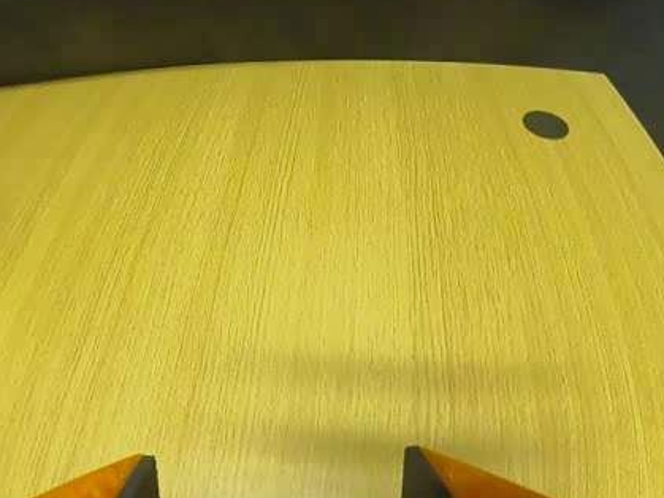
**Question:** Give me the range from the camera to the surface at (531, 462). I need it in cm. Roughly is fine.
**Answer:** Around 29 cm.

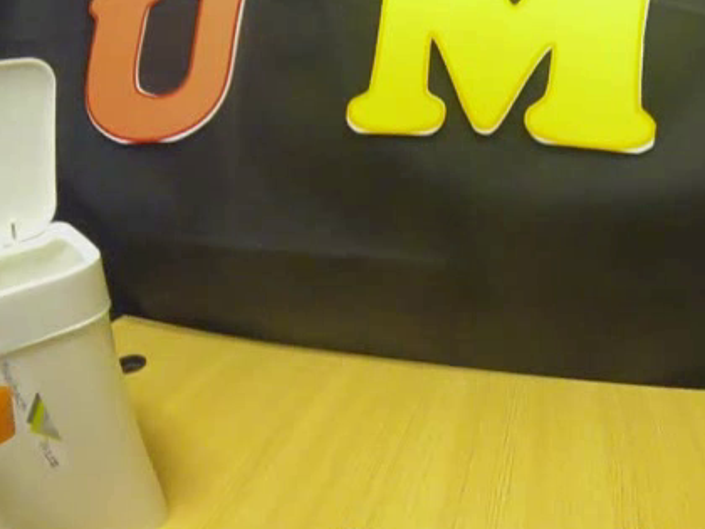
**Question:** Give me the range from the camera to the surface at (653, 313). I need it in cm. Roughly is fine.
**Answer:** Around 58 cm.

